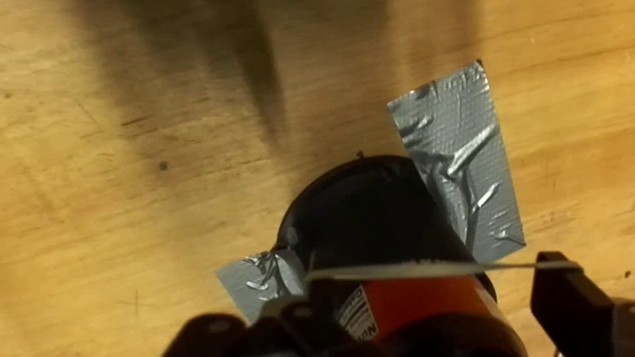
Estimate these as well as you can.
point <185, 263> compared to the pale elastic at pixel <395, 271>, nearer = the pale elastic at pixel <395, 271>
